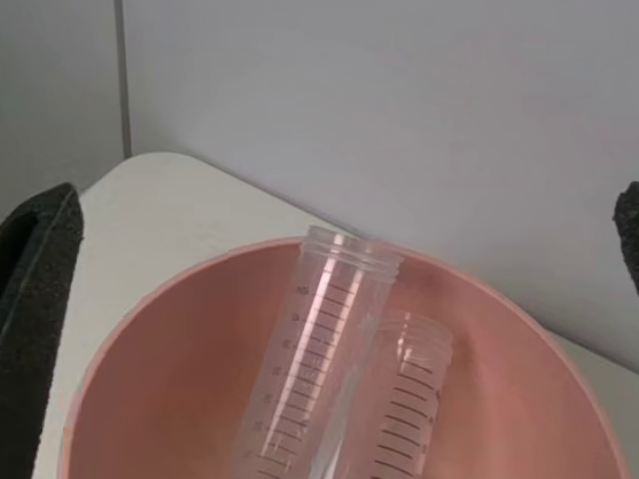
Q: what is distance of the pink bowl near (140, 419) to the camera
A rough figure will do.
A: 226 mm.
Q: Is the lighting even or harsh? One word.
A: Even
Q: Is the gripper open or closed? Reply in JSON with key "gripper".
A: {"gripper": "open"}
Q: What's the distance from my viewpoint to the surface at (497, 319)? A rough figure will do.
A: 236 mm.
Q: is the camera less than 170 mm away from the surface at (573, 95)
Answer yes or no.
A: No.
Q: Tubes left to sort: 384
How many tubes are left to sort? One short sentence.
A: There are 384 tubes left to sort.
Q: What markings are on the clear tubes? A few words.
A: dark graduation lines
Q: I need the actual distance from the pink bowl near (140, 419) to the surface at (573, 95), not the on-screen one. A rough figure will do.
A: 178 mm.
